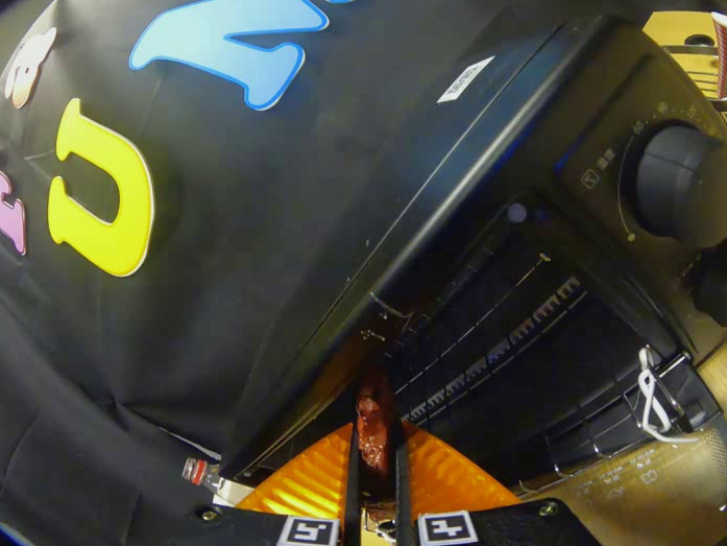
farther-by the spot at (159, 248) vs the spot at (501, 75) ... 39 centimetres
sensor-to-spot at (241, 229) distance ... 45 centimetres
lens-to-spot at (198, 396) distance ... 66 centimetres
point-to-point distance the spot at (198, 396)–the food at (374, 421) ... 72 centimetres
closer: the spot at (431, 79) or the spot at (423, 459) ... the spot at (423, 459)
